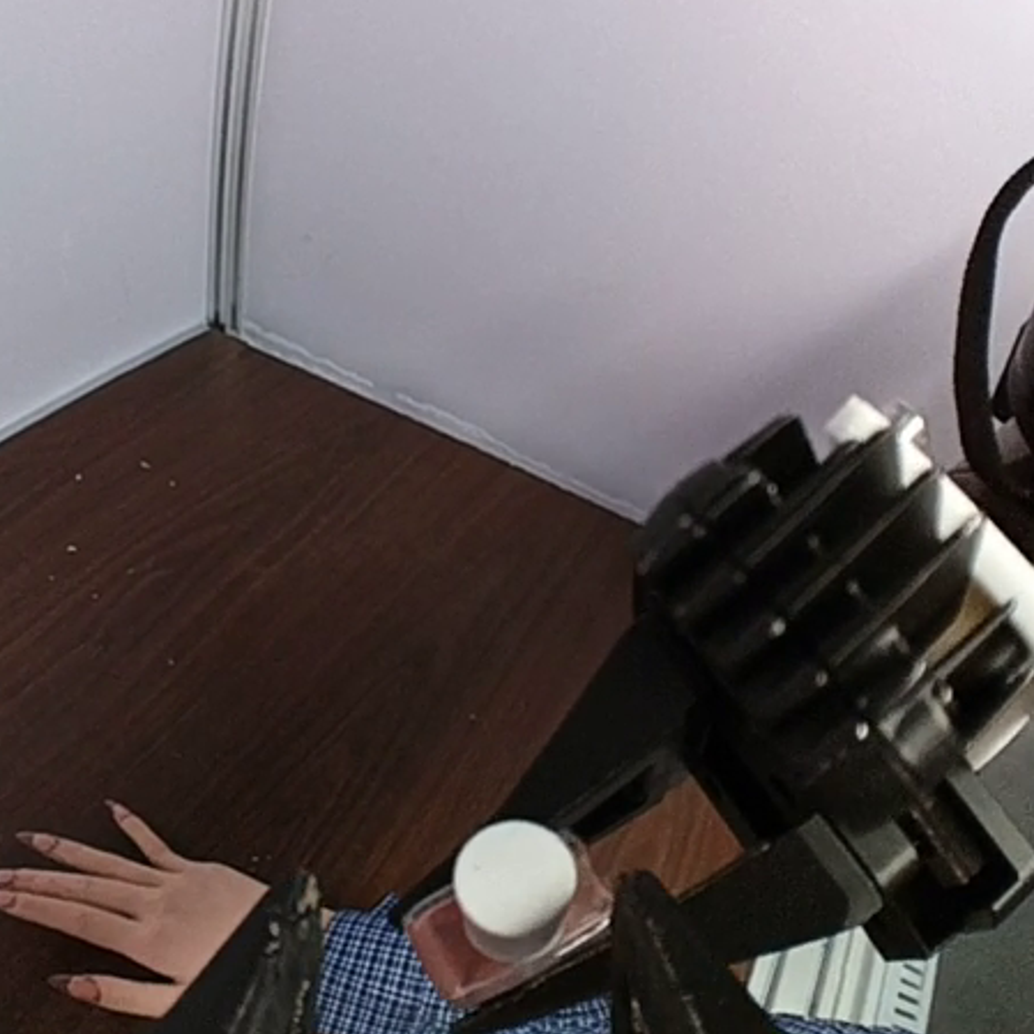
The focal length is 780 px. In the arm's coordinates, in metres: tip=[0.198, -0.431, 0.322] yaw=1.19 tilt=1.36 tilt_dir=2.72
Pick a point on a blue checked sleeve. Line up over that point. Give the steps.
Blue checked sleeve: pixel (376, 991)
Where the gripper would land: (469, 909)
Gap right in the image ≈ 0.004 m
Gap up in the image ≈ 0.065 m (measured in the arm's xy plane; from this camera angle, the point appears below the landing spot)
Image right, in the arm's axes = (cos(yaw), sin(yaw)) = (cos(1.19), sin(1.19)) = (0.372, 0.928)
Image up, in the arm's axes = (-sin(yaw), cos(yaw)) = (-0.928, 0.372)
Move = gap right · image right + gap up · image up = 0.004 · (0.372, 0.928) + 0.065 · (-0.928, 0.372) = (-0.059, 0.028) m
Goal = tip + move = (0.198, -0.431) + (-0.059, 0.028) = (0.139, -0.403) m
Distance to move = √((-0.059)² + 0.028²) = 0.065 m
Lined up already (within 0.02 m)? 0.065 ≥ 0.02, so no
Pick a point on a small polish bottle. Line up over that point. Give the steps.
Small polish bottle: pixel (523, 903)
Where the gripper would land: (469, 909)
Gap right in the image ≈ 0.007 m
Gap up in the image ≈ -0.001 m
Image right, in the arm's axes = (cos(yaw), sin(yaw)) = (cos(1.19), sin(1.19)) = (0.372, 0.928)
Image up, in the arm's axes = (-sin(yaw), cos(yaw)) = (-0.928, 0.372)
Move = gap right · image right + gap up · image up = 0.007 · (0.372, 0.928) + (-0.001) · (-0.928, 0.372) = (0.004, 0.006) m
Goal = tip + move = (0.198, -0.431) + (0.004, 0.006) = (0.202, -0.425) m
Distance to move = √(0.004² + 0.006²) = 0.007 m
Lined up already (within 0.02 m)? 0.007 < 0.02, so yes
